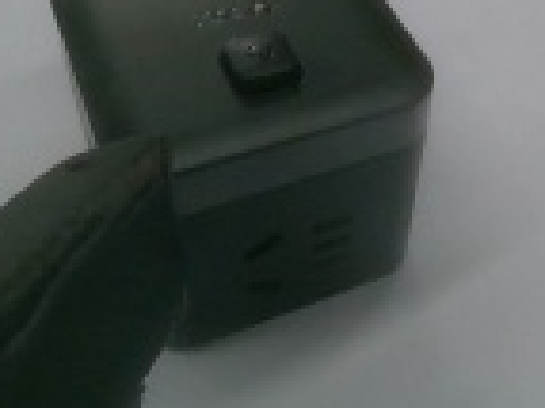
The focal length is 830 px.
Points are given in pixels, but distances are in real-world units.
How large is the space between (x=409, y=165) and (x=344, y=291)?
3.9 centimetres

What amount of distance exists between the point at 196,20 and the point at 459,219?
0.081 m

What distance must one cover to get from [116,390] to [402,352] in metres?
0.105

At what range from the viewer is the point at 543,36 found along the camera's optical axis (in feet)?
0.777

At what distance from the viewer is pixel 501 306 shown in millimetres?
182

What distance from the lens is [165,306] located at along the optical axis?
0.088 meters

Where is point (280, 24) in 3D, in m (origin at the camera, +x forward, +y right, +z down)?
(0.155, 0.002, -0.033)

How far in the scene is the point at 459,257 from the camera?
0.623 ft

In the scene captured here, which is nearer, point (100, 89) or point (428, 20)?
point (100, 89)

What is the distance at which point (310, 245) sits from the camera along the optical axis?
0.166 m

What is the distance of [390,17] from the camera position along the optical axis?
6.20 inches

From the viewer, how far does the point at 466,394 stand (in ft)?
0.557

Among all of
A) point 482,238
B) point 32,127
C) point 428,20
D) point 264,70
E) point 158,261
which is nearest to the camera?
point 158,261

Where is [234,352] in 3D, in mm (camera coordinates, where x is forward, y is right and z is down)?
(178, -7, 30)

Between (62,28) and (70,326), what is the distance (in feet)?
0.327

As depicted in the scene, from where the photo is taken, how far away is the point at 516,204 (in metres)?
0.199

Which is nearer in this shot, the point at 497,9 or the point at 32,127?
the point at 32,127

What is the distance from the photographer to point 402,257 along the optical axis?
0.186 metres

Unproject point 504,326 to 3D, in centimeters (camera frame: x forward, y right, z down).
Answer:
(17.9, 5.1, 2.7)

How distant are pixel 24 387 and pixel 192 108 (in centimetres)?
8.0

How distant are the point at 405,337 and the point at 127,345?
106 millimetres

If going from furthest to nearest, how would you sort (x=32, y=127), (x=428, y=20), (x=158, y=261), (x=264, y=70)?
(x=428, y=20)
(x=32, y=127)
(x=264, y=70)
(x=158, y=261)
